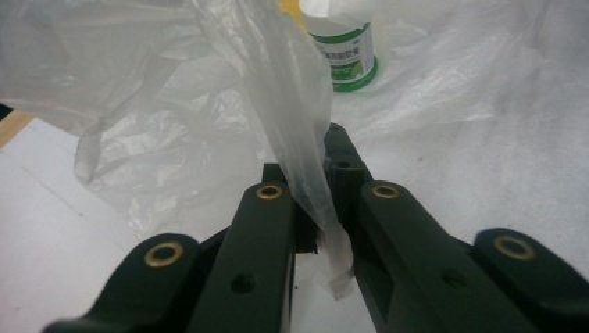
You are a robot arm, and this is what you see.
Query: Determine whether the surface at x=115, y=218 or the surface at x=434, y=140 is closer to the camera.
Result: the surface at x=434, y=140
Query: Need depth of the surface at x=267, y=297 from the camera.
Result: 50 mm
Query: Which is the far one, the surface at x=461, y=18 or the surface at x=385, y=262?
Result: the surface at x=461, y=18
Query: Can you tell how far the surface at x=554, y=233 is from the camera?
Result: 122 mm
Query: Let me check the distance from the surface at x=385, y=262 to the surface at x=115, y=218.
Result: 184 mm
